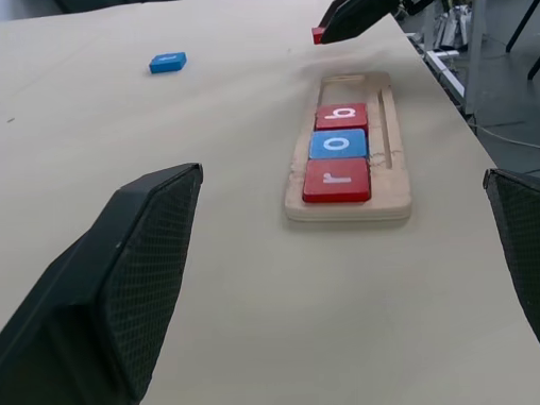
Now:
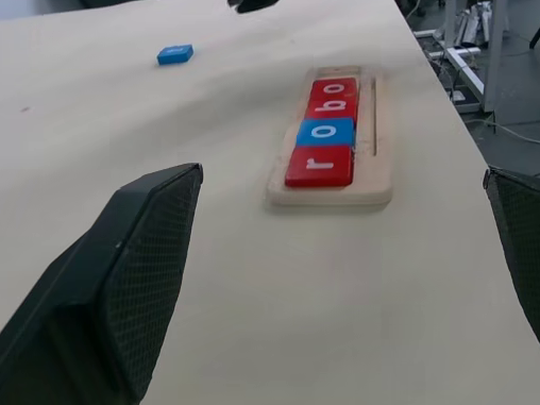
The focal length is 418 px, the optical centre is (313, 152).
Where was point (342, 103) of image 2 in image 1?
[351, 114]
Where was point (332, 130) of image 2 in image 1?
[344, 142]
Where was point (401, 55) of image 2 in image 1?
[402, 64]
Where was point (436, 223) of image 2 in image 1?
[460, 238]
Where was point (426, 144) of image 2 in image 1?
[439, 155]
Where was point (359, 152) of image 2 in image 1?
[375, 165]
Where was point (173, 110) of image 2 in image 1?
[174, 121]
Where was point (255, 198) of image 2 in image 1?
[271, 214]
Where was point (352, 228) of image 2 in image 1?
[376, 243]
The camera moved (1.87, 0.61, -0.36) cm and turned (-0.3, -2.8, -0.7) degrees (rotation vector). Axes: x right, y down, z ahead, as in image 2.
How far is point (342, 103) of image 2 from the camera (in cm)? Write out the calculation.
In image 1: (351, 114)
Lens distortion: small
With the camera's turn undone = (351, 114) rotated by (0.3, 2.8, 0.7) degrees = (372, 112)
Parallax in x = 372 - 342 = 30 px
Pixels from centre = 372 - 313 = 59 px
Depth = (focal length * move right - pixels from centre * move ahead) / parallax = (418 * 1.87 - 59 * (-0.36)) / 30 = (781.66 - (-21.24)) / 30 = 802.9 / 30 = 26.8 cm
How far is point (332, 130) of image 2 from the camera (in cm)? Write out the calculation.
In image 1: (344, 142)
Lens distortion: small
With the camera's turn undone = (344, 142) rotated by (0.3, 2.8, 0.7) degrees = (365, 140)
Parallax in x = 365 - 332 = 33 px
Pixels from centre = 365 - 313 = 52 px
Depth = (focal length * move right - pixels from centre * move ahead) / parallax = (418 * 1.87 - 52 * (-0.36)) / 33 = (781.66 - (-18.72)) / 33 = 800.38 / 33 = 24.3 cm
